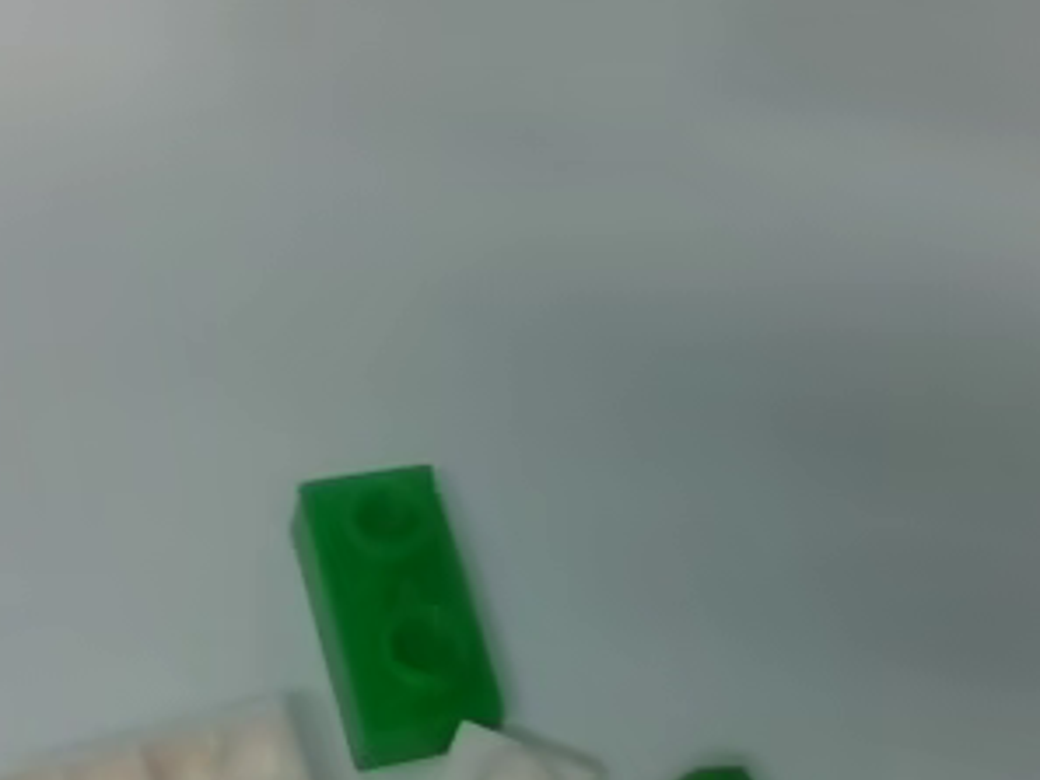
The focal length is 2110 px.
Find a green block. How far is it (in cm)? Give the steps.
Position in the image: (390, 592)
Edge pixels: (359, 476), (434, 753)
Size in pixels = √((434 - 359)² + (753 - 476)²) = 287 px
Physical size ≈ 3.3 cm
Depth = focal length × physical size / size in pixels = 2110 × 3.3 / 287 = 24.3 cm
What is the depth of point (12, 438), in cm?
23.8
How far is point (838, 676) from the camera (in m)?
0.239
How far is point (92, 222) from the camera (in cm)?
25.2
